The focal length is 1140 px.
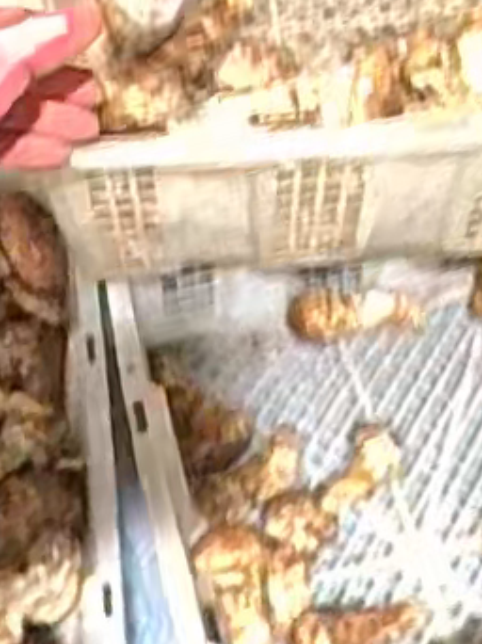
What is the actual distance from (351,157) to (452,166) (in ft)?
0.210

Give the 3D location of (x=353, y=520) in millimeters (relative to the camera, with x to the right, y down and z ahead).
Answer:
(77, 137, 806)

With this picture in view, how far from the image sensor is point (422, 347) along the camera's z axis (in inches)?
34.50

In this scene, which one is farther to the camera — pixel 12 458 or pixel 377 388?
pixel 377 388

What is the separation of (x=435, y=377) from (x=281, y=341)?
121 millimetres

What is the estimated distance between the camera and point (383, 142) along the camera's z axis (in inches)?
23.86

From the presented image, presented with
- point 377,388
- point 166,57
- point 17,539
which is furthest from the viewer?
point 377,388

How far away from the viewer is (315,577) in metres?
0.793

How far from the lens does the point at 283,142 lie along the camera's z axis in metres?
0.606

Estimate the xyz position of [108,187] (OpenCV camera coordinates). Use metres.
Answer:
(-0.073, -0.074, 0.626)

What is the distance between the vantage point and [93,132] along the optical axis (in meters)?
0.577

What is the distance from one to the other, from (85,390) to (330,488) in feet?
0.608

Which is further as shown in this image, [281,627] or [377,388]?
[377,388]

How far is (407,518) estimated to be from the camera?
0.813 metres

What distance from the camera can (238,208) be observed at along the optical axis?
0.671 m

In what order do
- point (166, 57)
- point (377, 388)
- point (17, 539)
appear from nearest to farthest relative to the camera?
1. point (17, 539)
2. point (166, 57)
3. point (377, 388)

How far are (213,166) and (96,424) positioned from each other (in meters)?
0.196

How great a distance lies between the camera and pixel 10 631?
2.242ft

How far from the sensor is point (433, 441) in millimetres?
841

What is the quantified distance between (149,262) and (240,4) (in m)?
0.228

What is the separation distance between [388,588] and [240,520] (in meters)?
0.112

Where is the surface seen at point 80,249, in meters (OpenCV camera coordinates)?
(-0.100, -0.045, 0.702)

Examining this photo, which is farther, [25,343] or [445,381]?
[445,381]
